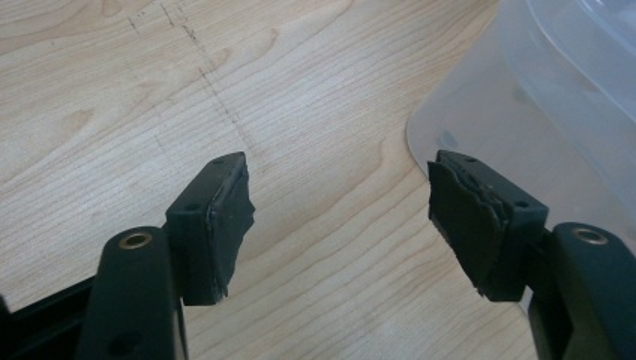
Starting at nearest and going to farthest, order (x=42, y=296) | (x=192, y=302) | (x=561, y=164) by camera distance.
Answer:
(x=192, y=302), (x=561, y=164), (x=42, y=296)

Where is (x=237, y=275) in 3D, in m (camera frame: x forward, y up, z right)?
(0.161, -0.048, -0.039)

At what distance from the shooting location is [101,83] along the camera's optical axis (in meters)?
0.176

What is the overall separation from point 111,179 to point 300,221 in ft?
0.323

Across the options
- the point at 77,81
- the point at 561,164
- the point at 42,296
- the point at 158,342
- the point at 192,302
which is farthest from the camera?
the point at 77,81

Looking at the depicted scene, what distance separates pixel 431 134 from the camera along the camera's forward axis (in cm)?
17.4

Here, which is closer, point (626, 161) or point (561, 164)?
point (626, 161)

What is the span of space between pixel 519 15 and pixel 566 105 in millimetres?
33

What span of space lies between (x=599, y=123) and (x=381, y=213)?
4.12 inches

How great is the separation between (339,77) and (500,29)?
0.105 metres

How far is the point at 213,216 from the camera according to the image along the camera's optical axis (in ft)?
0.253

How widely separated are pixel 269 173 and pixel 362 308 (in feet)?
0.283

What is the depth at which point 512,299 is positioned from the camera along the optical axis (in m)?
0.079

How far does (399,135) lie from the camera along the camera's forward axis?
0.649 ft

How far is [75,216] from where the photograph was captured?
0.512ft

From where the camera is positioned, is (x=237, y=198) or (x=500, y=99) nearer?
(x=237, y=198)

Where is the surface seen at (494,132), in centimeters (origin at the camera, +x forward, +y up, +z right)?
(13.8, 2.0, 7.6)

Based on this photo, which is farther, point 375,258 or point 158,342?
point 375,258

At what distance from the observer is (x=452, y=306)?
0.573 feet

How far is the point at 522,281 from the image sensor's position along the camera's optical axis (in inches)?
3.03

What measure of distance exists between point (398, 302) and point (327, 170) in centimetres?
8.0

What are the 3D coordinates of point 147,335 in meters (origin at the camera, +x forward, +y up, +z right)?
(0.050, -0.024, -0.026)

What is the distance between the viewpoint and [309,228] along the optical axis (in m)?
0.173
